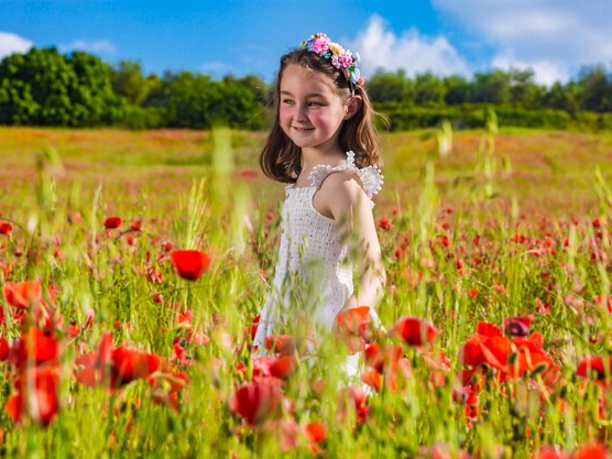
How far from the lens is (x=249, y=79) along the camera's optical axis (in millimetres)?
68066

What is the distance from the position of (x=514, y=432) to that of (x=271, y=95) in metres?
2.38

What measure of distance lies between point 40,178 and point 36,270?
28cm

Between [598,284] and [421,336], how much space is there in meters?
2.80

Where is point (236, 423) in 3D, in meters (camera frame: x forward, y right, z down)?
(1.24, -0.11, 0.31)

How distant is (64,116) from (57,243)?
5920cm

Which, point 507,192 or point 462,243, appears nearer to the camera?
point 507,192

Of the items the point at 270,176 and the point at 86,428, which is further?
the point at 270,176

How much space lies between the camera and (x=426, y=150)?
1.27m

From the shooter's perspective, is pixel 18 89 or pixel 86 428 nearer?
pixel 86 428

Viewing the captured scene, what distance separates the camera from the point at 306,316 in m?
1.27

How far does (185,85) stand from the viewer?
2861 inches

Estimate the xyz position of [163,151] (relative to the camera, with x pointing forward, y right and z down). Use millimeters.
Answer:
(33361, -6185, -3391)

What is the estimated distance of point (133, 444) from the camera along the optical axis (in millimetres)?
1367

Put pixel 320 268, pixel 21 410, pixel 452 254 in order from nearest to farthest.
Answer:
pixel 21 410
pixel 320 268
pixel 452 254

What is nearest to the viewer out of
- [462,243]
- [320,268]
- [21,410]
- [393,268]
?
[21,410]

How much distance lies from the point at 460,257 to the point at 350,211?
6.40ft

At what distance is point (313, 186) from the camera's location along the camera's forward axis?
2.94m

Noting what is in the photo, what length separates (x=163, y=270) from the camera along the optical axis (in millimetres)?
3328

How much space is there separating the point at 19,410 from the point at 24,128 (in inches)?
2016

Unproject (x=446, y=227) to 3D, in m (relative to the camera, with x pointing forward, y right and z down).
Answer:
(5.42, 0.98, -0.02)

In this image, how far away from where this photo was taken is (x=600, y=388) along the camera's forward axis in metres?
1.43

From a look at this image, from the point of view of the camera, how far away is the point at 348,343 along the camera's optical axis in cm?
159
